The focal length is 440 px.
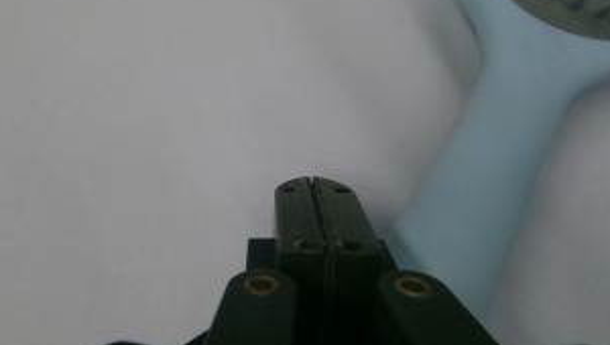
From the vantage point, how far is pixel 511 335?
0.105 metres

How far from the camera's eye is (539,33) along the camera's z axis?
0.111 meters

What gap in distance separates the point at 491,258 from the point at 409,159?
0.126 ft

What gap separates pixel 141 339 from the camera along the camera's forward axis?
0.371ft

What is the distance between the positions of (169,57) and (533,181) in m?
0.108

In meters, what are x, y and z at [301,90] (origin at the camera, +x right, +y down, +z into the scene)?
(-0.001, -0.024, 0.129)

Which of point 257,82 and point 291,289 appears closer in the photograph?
point 291,289

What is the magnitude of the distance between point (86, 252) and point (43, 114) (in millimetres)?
48

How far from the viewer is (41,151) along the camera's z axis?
13.0 centimetres

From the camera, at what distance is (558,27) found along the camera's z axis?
11.7 cm

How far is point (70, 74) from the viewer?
137 millimetres

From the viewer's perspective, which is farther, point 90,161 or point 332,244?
point 90,161

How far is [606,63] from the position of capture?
118 mm

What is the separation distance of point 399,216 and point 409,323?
37 millimetres

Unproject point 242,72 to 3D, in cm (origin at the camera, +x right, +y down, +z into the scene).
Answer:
(-1.9, -3.0, 13.2)

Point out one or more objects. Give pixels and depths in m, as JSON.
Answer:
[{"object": "handle", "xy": [489, 169], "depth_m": 0.091}]

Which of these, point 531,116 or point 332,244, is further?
point 531,116

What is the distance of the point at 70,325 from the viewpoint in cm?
11.5
